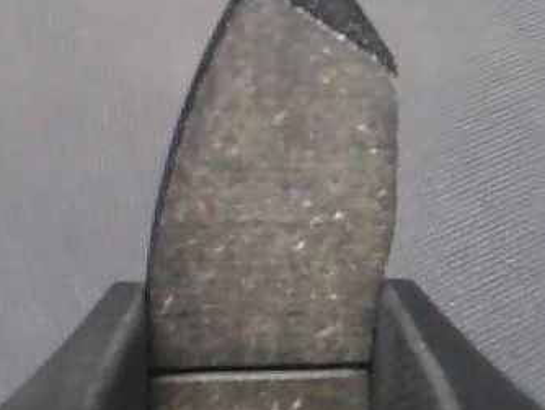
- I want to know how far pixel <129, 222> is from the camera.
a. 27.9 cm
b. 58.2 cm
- a
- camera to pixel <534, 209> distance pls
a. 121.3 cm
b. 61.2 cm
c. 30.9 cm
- c
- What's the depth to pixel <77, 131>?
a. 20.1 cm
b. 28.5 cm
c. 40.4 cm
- b
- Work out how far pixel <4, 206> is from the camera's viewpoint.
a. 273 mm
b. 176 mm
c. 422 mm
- a
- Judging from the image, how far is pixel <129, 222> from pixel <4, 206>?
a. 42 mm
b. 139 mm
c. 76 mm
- a
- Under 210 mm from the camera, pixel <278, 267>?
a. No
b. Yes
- b
